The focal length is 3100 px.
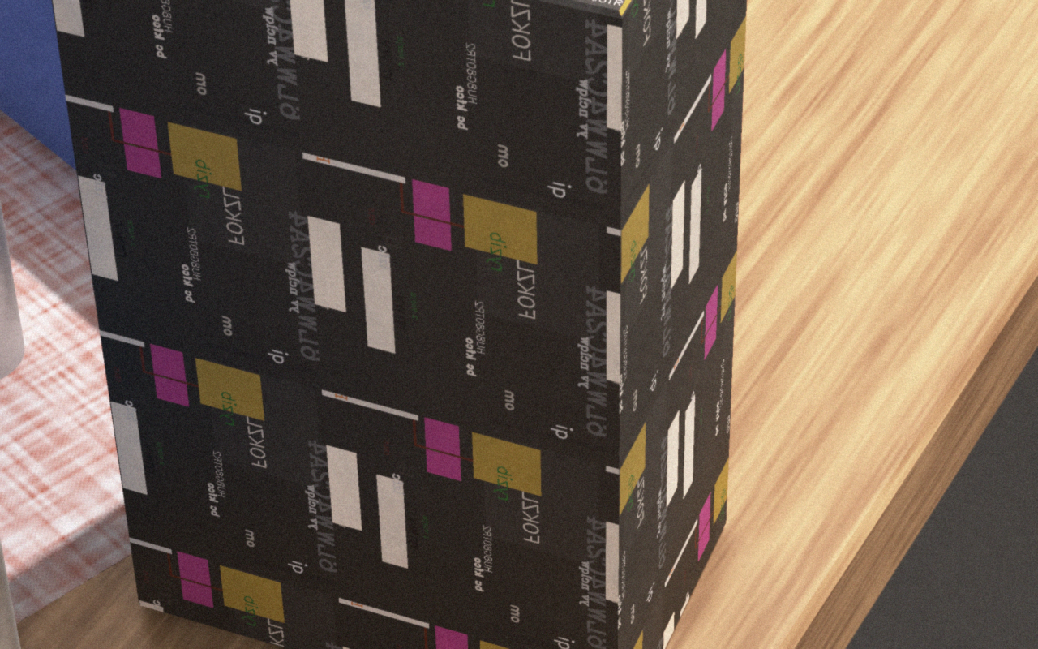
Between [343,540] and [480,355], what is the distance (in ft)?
0.20

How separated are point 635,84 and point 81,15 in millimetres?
93

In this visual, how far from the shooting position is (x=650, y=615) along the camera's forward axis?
564 millimetres

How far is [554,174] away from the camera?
0.48 metres

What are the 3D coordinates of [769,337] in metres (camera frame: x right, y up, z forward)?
(0.052, -0.003, 0.647)

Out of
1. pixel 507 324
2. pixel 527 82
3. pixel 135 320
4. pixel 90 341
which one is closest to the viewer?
pixel 527 82

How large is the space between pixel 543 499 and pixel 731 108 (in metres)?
0.07

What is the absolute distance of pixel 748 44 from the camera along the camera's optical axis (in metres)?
0.72

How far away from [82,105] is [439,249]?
0.07 metres

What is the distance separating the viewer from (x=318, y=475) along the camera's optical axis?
0.55m

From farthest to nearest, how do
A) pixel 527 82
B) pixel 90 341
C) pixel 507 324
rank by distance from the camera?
1. pixel 90 341
2. pixel 507 324
3. pixel 527 82

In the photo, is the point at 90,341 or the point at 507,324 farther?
the point at 90,341

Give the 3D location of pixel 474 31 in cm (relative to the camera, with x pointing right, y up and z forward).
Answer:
(-0.7, 4.4, 46.7)

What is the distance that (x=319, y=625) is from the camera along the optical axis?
57.5cm

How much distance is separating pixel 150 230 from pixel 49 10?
0.502 feet

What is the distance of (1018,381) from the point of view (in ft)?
6.42

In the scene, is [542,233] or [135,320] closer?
[542,233]

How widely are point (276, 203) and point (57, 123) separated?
191 mm

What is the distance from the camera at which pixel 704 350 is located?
1.817 ft

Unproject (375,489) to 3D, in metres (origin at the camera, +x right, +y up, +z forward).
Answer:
(-0.025, -0.029, 0.544)

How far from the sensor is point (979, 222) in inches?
26.53

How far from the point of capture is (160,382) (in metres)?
0.55

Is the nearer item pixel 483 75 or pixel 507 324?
pixel 483 75
